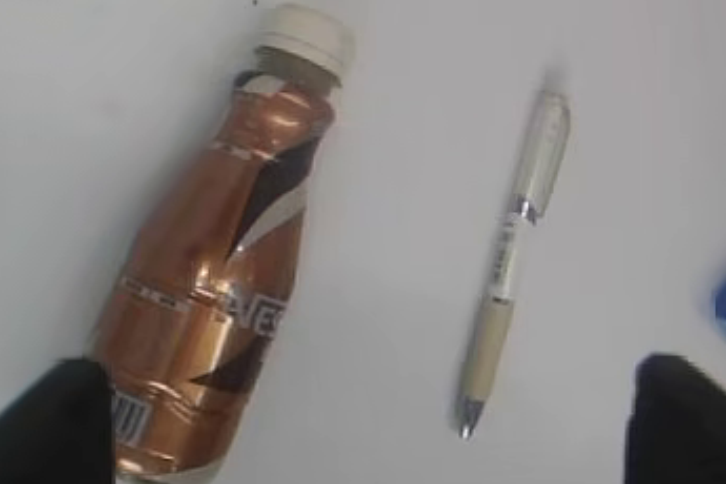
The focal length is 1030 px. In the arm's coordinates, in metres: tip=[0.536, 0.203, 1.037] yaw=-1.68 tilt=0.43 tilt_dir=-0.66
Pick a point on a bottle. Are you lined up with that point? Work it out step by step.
Bottle: pixel (194, 310)
Spot straight below the gripper: (204, 255)
Gap right in the image ≈ -0.003 m
Gap up in the image ≈ -0.017 m
Image right, in the arm's axes = (cos(yaw), sin(yaw)) = (cos(-1.68), sin(-1.68)) = (-0.109, -0.994)
Image up, in the arm's axes = (-sin(yaw), cos(yaw)) = (0.994, -0.109)
Move = gap right × image right + gap up × image up = -0.003 × (-0.109, -0.994) + (-0.017) × (0.994, -0.109) = (-0.017, 0.005) m
Goal = tip + move = (0.536, 0.203) + (-0.017, 0.005) = (0.519, 0.208) m
Length of the move = √((-0.017)² + 0.005²) = 0.018 m
Lined up (within 0.02 m)? 0.018 < 0.02, so yes
